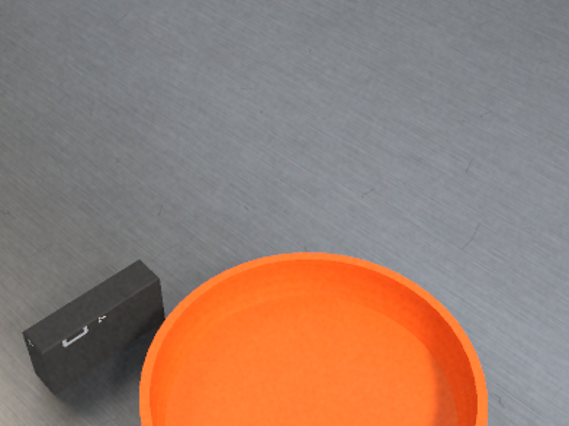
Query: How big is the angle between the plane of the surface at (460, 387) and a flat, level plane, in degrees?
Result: About 73 degrees.
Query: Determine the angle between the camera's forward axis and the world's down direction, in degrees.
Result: About 44 degrees.
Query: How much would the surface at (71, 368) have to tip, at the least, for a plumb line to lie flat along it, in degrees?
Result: About 0 degrees.
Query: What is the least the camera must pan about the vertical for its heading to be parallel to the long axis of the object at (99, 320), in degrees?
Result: About 46 degrees.
